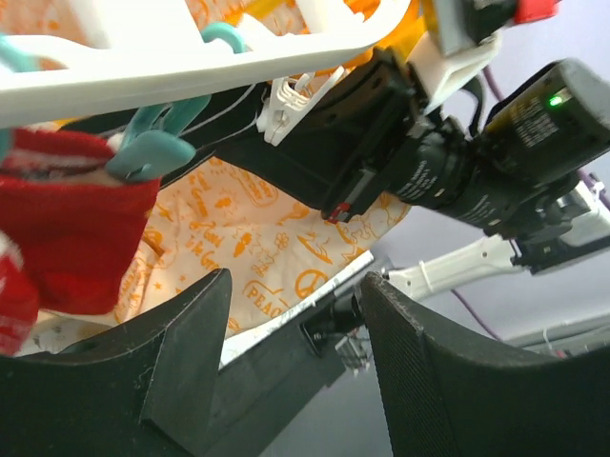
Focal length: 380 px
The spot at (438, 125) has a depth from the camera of 24 cm.
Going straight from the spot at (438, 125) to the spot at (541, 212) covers 11 cm.
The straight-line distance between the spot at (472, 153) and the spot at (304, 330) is 47 cm.
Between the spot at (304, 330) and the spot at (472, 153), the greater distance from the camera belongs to the spot at (304, 330).
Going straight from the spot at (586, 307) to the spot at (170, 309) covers 87 cm.
